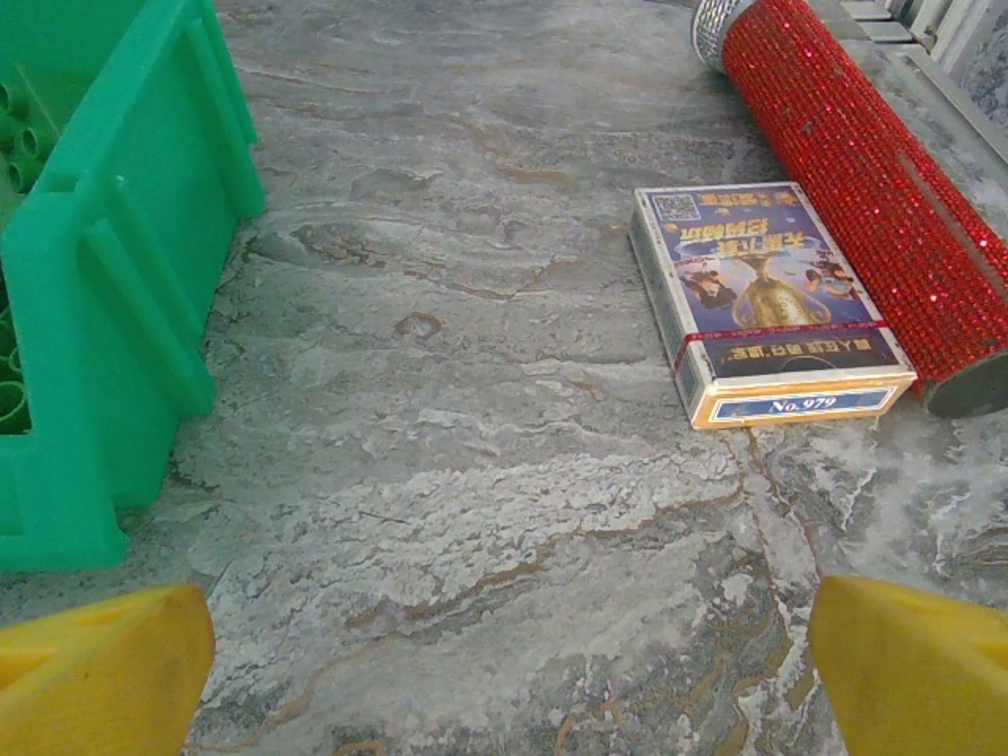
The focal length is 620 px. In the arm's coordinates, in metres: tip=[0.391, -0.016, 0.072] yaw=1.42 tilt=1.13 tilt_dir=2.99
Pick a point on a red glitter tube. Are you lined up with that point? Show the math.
Red glitter tube: pixel (930, 260)
Where the gripper would land if lowered vertically: (512, 696)
Gap right in the picture: about 0.118 m
Gap up in the picture: about 0.101 m
Picture right, in the arm's axes = (cos(yaw), sin(yaw)) = (cos(1.42), sin(1.42)) = (0.150, 0.989)
Picture up, in the arm's axes = (-sin(yaw), cos(yaw)) = (-0.989, 0.150)
Move = gap right * picture right + gap up * picture up = 0.118 * (0.150, 0.989) + 0.101 * (-0.989, 0.150) = (-0.082, 0.132) m
Target = tip + move = (0.391, -0.016) + (-0.082, 0.132) = (0.309, 0.116) m
Length of the move = sqrt((-0.082)^2 + 0.132^2) = 0.155 m
Lined up (within 0.02 m)? 0.155 >= 0.02, so no
